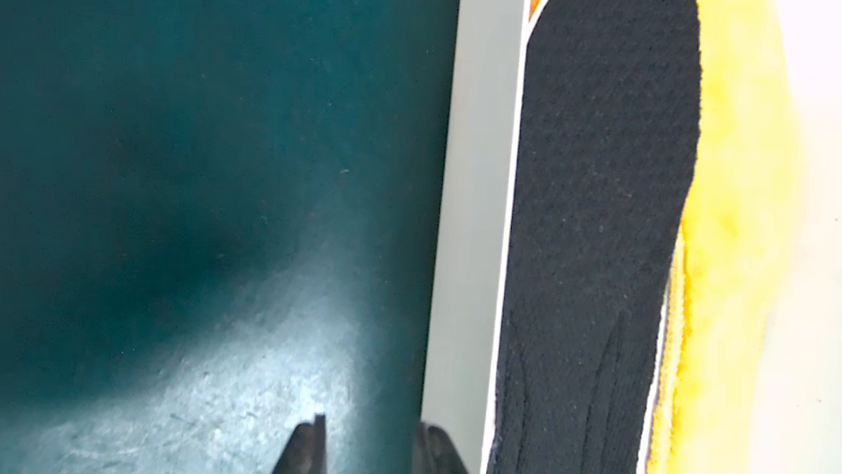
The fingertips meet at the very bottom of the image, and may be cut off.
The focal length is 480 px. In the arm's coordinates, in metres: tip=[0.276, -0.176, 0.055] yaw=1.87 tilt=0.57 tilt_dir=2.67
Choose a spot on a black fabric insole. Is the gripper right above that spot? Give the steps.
Black fabric insole: at (612, 67)
Where the gripper would land: (310, 362)
Error right in the image ≈ 0.091 m
Error up in the image ≈ 0.080 m
Image right, in the arm's axes = (cos(yaw), sin(yaw)) = (cos(1.87), sin(1.87)) = (-0.295, 0.956)
Image up, in the arm's axes = (-sin(yaw), cos(yaw)) = (-0.956, -0.295)
Move = error right * image right + error up * image up = 0.091 * (-0.295, 0.956) + 0.080 * (-0.956, -0.295) = (-0.103, 0.063) m
New position = tip + move = (0.276, -0.176) + (-0.103, 0.063) = (0.173, -0.113) m
Length of the move = sqrt((-0.103)^2 + 0.063^2) = 0.121 m
Lined up (within 0.02 m)? 0.121 >= 0.02, so no
